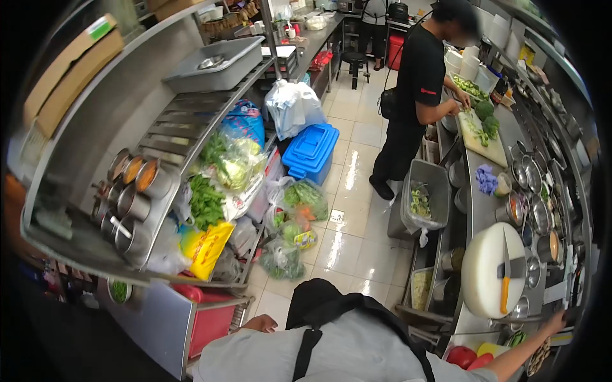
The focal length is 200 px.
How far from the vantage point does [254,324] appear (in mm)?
541

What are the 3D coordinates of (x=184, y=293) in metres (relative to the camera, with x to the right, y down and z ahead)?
(-0.581, 0.451, 0.722)

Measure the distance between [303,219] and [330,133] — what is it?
0.624 m

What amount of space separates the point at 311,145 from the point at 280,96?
0.394 m

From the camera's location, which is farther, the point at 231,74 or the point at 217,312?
the point at 217,312

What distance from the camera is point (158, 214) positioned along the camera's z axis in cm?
49.2

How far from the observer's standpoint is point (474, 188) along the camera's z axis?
617 mm

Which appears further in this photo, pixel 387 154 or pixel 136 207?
pixel 387 154

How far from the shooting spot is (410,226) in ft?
3.144

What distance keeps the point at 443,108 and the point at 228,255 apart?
144.1 cm

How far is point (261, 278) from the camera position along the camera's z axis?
1.355 m

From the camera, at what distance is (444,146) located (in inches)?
42.72

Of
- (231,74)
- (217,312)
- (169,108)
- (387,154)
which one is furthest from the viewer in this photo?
(387,154)

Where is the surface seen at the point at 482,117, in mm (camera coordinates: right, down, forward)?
(989, -456, 691)

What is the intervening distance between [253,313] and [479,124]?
77.27 inches

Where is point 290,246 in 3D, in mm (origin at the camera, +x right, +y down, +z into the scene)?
(-107, 315, 1278)

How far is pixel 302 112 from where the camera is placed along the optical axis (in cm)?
109.9

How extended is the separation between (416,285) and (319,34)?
228.0 centimetres

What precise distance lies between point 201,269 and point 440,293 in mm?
1120

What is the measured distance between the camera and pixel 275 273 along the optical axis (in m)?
1.260

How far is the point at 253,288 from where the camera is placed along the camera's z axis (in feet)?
4.330

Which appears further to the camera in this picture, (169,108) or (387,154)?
(387,154)

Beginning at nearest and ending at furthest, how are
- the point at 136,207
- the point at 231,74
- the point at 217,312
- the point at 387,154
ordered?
1. the point at 136,207
2. the point at 231,74
3. the point at 217,312
4. the point at 387,154
